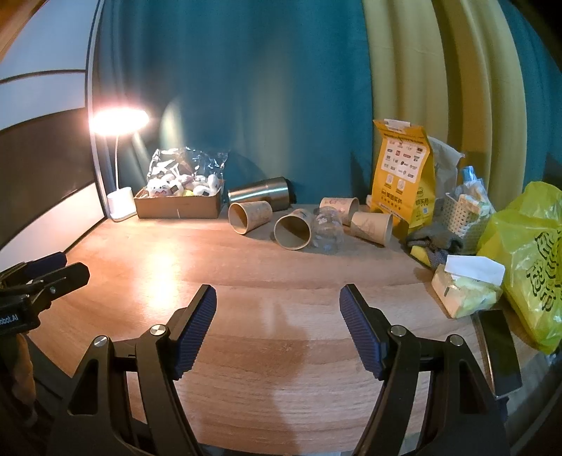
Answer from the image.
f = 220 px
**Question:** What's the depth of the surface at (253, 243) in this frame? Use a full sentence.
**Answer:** The range from the camera to the surface at (253, 243) is 441 mm.

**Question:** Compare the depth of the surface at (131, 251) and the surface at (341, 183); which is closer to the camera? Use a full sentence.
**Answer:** Comparing the surface at (131, 251) with the surface at (341, 183), the nearer to the camera is the surface at (131, 251).

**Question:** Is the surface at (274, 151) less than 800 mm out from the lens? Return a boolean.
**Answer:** true

